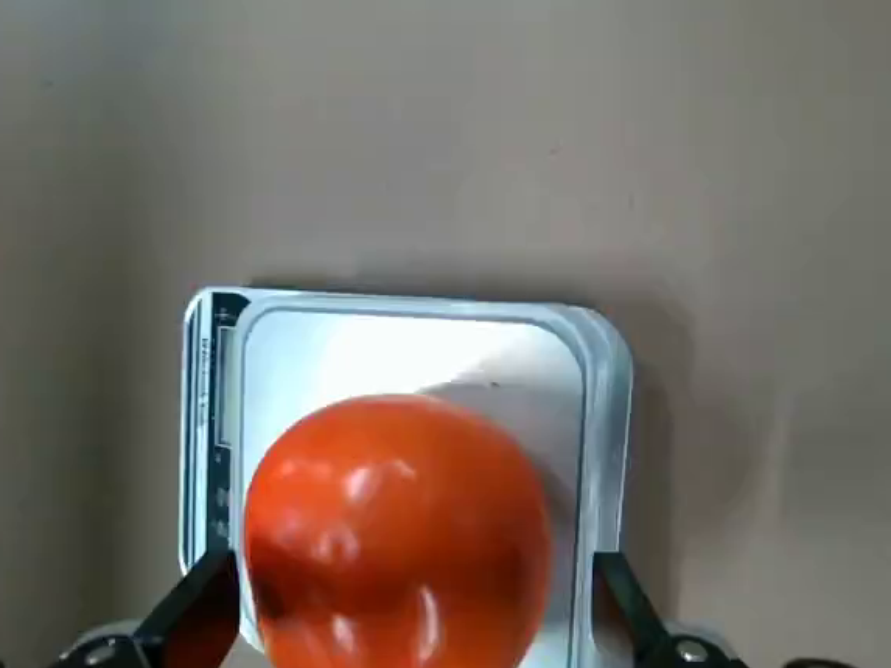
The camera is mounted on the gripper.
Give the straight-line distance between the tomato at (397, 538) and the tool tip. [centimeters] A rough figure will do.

My estimate: 2 centimeters.

